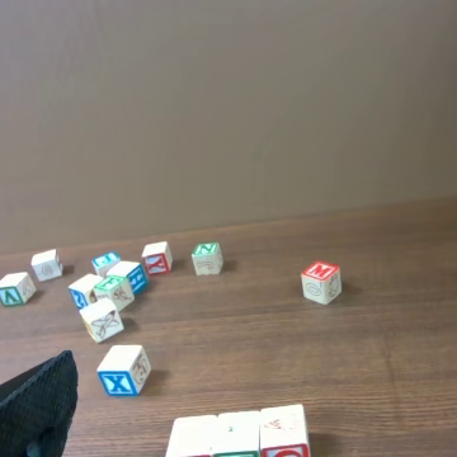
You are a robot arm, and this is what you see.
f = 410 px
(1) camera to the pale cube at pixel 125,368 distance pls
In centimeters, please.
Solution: ~33.8 centimetres
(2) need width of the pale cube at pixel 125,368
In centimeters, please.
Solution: ~4.3 centimetres
